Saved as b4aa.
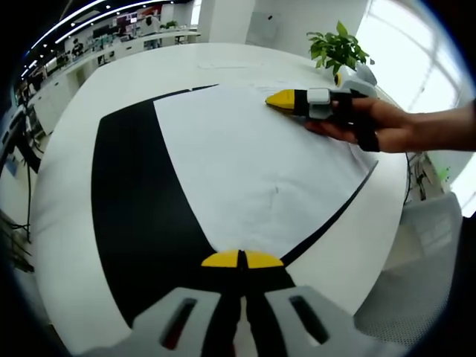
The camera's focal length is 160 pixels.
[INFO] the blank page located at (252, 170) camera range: 169 millimetres
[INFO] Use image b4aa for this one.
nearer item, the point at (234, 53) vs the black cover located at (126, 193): the black cover located at (126, 193)
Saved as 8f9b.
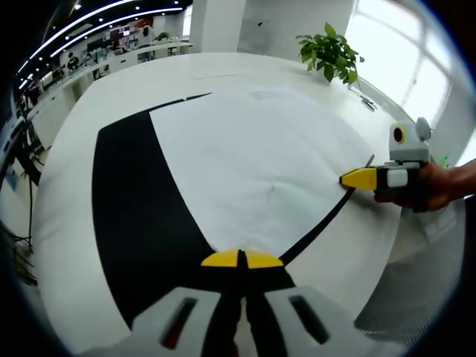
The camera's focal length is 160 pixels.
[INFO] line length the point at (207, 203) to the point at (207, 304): 104 millimetres
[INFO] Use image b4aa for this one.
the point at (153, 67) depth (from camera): 341 millimetres
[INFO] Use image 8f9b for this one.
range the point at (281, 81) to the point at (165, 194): 519 millimetres
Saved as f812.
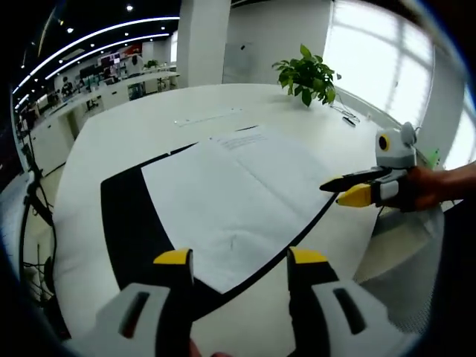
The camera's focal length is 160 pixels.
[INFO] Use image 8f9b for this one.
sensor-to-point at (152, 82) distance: 341 millimetres
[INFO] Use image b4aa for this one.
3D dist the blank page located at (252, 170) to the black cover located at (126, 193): 138 millimetres
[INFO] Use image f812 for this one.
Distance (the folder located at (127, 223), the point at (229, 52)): 3844 millimetres
